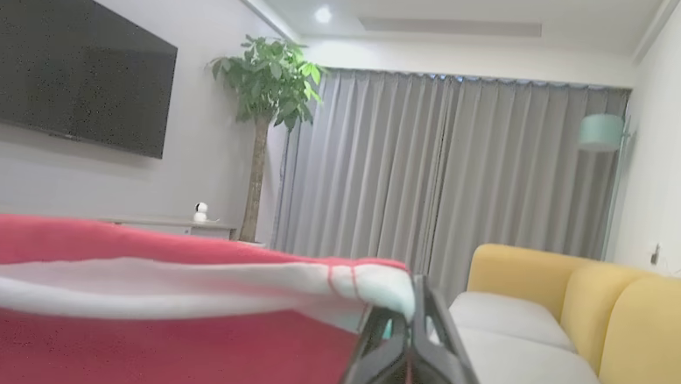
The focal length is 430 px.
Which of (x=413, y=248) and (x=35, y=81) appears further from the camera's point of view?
(x=413, y=248)

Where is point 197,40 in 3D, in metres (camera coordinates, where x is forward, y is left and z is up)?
(3.270, 0.954, 1.009)

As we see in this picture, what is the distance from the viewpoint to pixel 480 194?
364.1 cm

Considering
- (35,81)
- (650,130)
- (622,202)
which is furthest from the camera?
(622,202)

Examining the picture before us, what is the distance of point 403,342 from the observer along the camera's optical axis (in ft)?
0.256

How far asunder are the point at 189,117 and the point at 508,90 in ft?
8.315

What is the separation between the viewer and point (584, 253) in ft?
10.667

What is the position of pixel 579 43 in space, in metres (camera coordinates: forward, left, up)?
(3.408, -1.912, 1.204)

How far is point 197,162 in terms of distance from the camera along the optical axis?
11.001 ft

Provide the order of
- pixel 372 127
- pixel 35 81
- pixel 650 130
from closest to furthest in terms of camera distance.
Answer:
pixel 35 81
pixel 650 130
pixel 372 127

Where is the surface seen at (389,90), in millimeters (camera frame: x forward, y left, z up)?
(4091, -461, 914)

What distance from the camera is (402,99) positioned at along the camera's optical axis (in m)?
4.037

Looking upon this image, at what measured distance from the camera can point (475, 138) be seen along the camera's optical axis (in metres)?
3.726

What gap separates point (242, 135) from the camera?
377.5 centimetres

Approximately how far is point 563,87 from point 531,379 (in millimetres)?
3194

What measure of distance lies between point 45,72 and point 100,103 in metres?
0.302

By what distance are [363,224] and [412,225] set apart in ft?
1.533

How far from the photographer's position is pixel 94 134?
8.376 ft

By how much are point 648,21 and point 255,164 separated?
3.078m

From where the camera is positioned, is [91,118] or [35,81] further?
[91,118]

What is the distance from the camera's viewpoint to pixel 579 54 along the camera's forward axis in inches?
137.37

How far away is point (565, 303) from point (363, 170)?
226.0 cm

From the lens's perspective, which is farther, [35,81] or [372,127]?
[372,127]
